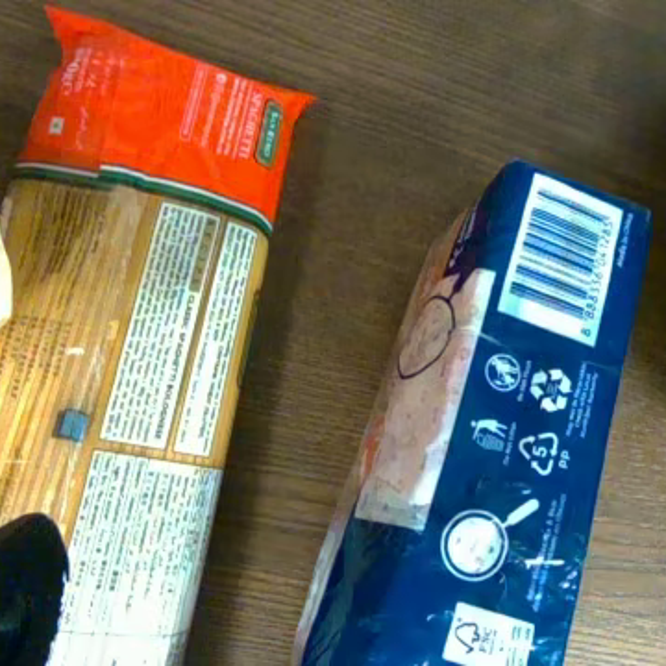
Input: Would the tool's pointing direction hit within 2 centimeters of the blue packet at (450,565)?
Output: nope
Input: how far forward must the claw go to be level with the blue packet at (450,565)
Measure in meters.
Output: 0.04 meters
